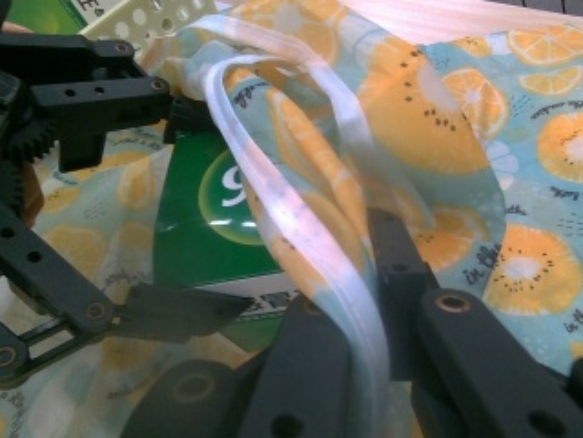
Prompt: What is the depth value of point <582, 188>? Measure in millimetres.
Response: about 188 millimetres

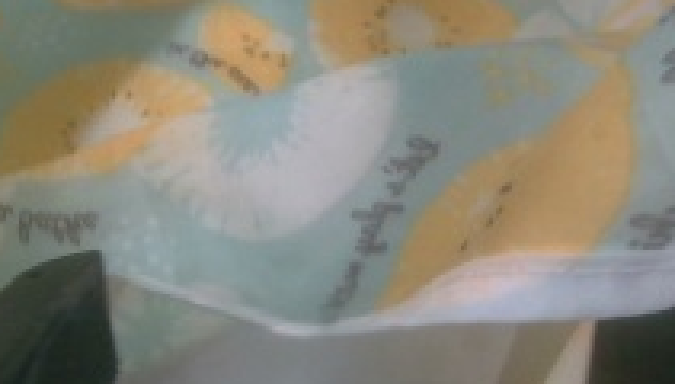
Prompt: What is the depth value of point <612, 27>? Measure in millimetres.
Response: about 162 millimetres

